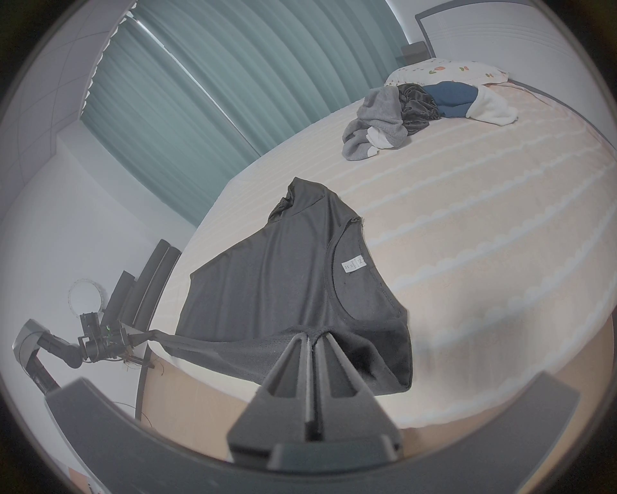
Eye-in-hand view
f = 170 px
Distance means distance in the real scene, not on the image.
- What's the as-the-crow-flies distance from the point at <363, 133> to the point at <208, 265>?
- 64.8 centimetres
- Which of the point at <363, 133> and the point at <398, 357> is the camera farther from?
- the point at <363, 133>
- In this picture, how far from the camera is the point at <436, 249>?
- 18.1 centimetres
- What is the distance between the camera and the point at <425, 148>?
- 28.7 centimetres
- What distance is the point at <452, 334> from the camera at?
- 12.2 centimetres
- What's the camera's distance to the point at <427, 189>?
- 23.4 centimetres
